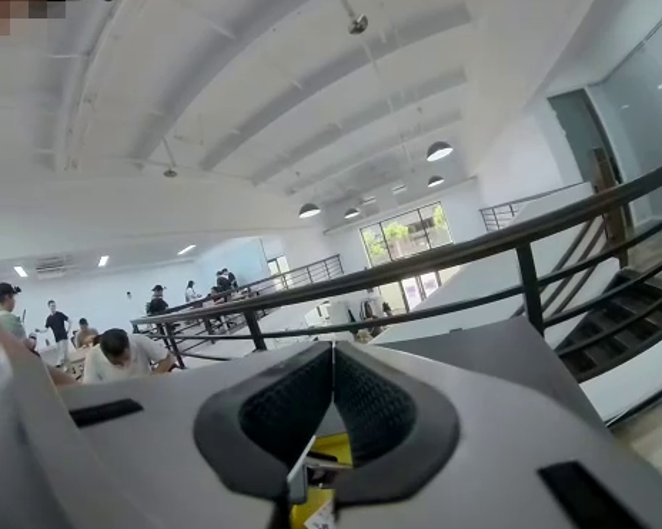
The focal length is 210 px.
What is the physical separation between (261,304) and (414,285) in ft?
31.19

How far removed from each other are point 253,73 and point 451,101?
4785mm

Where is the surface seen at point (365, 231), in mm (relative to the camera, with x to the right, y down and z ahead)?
(1263, -1174, 7646)

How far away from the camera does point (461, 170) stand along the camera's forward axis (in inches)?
247.04

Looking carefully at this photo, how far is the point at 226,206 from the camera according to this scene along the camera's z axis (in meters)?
5.19

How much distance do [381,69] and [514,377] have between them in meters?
4.55

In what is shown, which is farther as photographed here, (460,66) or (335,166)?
(335,166)

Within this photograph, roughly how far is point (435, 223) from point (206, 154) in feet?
23.39

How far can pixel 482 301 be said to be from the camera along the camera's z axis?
75.0 cm

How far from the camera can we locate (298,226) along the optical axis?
7397 millimetres

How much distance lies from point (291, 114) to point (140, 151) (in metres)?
3.05

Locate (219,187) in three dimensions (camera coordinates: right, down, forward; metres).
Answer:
(-2.931, -1.954, 5.014)

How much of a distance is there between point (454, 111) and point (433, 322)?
600.7 cm

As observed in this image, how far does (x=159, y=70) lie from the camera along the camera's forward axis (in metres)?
1.63

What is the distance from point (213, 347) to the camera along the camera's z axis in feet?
14.49

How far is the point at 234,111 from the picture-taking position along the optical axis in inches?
124.03

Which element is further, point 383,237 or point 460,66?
point 383,237

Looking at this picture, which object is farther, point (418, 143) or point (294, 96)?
point (418, 143)

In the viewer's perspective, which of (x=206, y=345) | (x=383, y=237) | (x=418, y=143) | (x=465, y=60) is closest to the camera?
(x=465, y=60)

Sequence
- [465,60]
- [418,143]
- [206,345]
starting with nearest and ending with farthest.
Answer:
[465,60], [206,345], [418,143]

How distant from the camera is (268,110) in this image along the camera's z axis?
342.5 centimetres

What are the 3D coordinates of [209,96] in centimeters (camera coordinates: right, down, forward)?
(-196.5, -261.9, 254.0)

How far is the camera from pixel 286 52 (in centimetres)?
219.9
